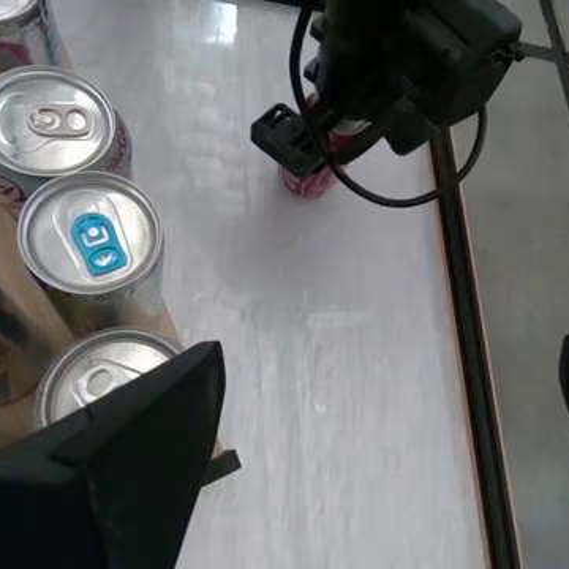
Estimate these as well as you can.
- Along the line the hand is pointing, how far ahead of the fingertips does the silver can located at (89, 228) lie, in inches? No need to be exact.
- 4 in
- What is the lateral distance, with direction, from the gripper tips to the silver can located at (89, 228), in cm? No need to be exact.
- left: 11 cm
